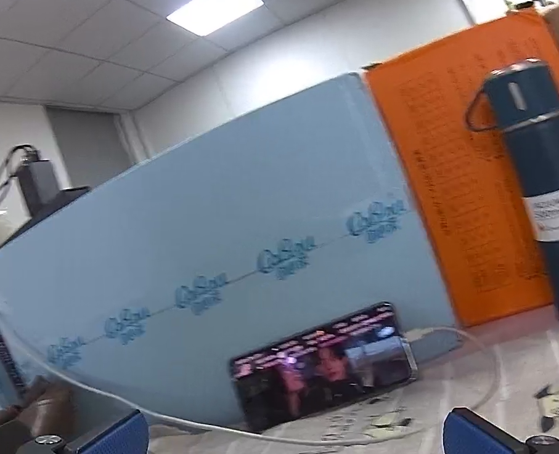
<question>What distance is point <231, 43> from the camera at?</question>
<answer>393.8 centimeters</answer>
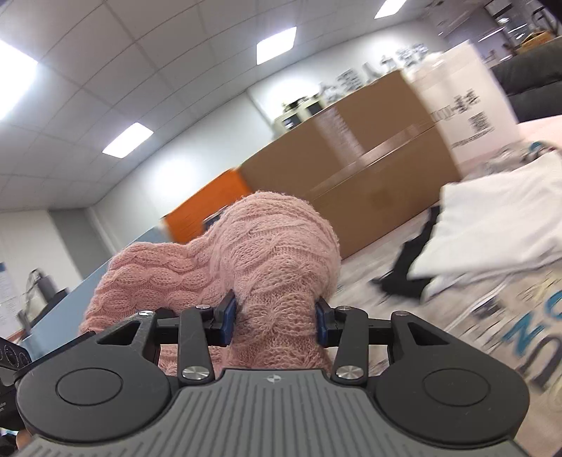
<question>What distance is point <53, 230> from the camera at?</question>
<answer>266.0 centimeters</answer>
